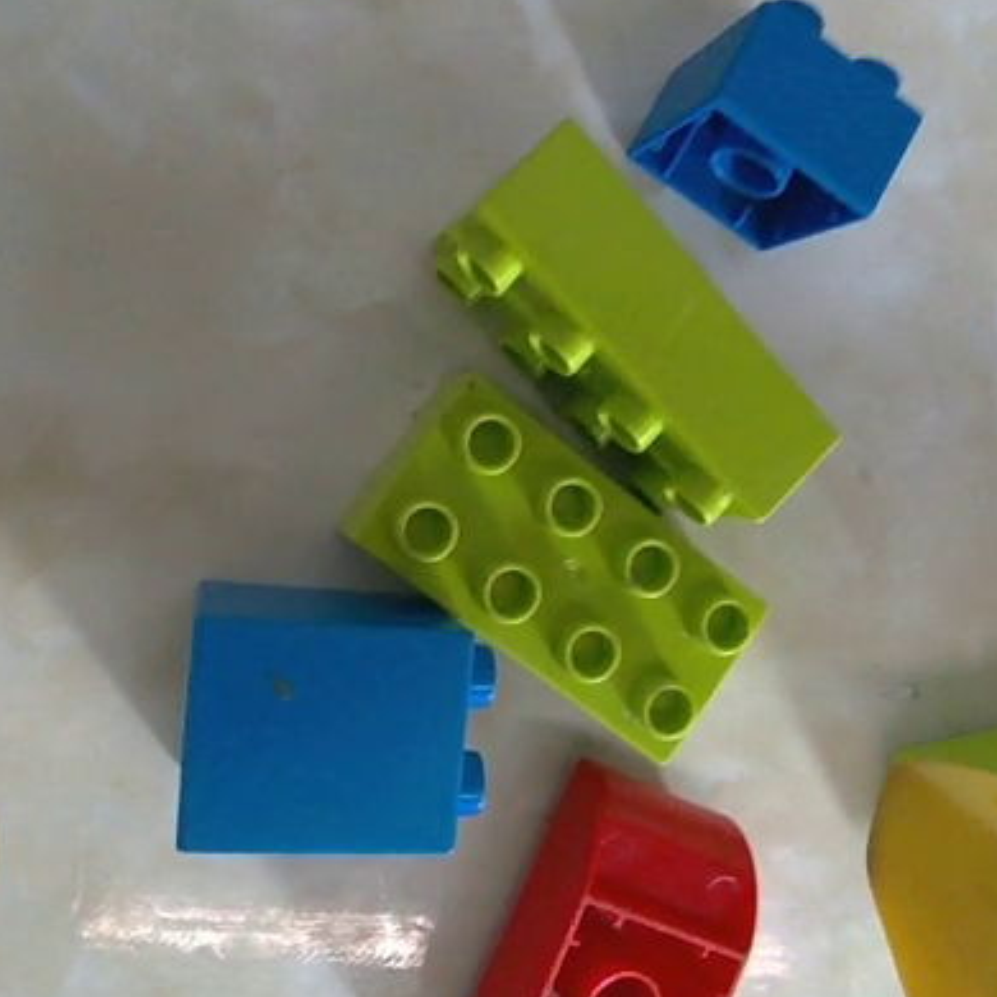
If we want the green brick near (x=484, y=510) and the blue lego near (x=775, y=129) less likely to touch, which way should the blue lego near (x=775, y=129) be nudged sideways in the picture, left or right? right
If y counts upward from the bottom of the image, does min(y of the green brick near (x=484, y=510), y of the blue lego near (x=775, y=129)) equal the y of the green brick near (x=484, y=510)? yes
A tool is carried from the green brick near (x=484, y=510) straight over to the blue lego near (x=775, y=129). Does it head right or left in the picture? right
